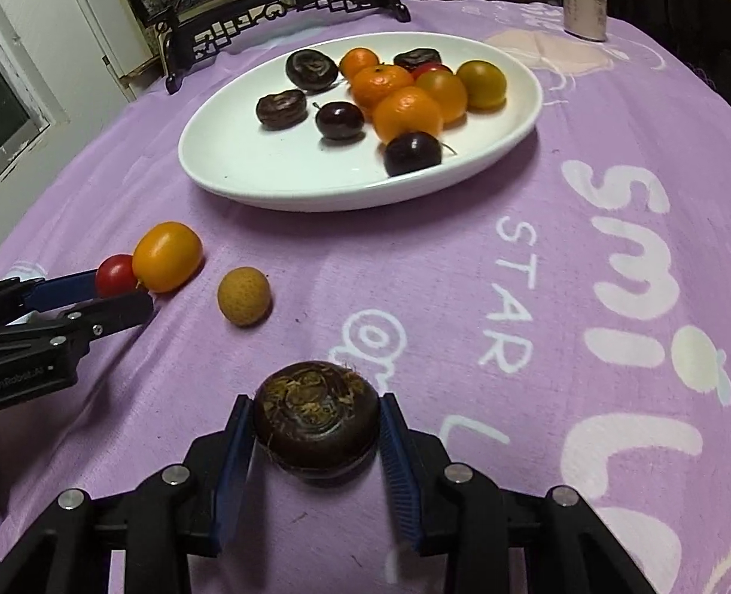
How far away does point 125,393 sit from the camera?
0.148 metres

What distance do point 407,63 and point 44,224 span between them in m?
0.400

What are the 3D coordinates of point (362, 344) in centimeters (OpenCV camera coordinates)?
(-0.1, 1.9, 14.8)

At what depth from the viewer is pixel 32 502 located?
0.360 ft

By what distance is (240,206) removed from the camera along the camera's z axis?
21.9 centimetres

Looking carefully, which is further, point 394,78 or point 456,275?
point 394,78

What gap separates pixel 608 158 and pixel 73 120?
4.997 ft

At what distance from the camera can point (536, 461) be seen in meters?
0.109

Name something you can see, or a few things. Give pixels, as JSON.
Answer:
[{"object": "dark brown water chestnut", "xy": [317, 415]}]

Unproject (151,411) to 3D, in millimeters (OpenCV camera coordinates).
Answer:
(-97, 53, 142)

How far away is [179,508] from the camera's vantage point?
0.202ft

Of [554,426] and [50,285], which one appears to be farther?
[50,285]

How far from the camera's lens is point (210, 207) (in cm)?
22.6

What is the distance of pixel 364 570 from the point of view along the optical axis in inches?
3.77

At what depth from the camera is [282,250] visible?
18.9 cm

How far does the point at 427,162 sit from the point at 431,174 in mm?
22

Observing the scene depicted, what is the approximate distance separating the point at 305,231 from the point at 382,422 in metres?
0.117

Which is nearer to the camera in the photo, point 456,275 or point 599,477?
point 599,477
